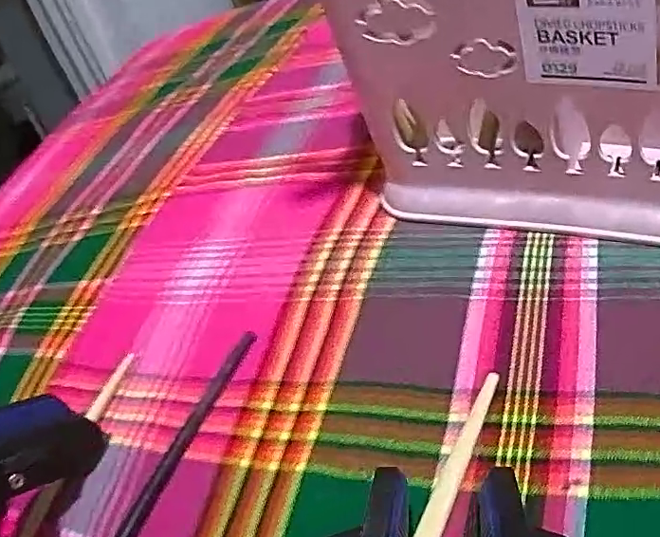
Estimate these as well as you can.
How far would I have to move to get from the pink chopstick basket at (576, 55) to the point at (320, 484) in a straight line, in cm? Answer: 13.7 cm
Find the depth of the pink chopstick basket at (576, 55). Answer in cm. Answer: 14.4 cm
what is distance between the point at (116, 96) and the point at (565, 72)
Answer in cm. Answer: 46.9 cm
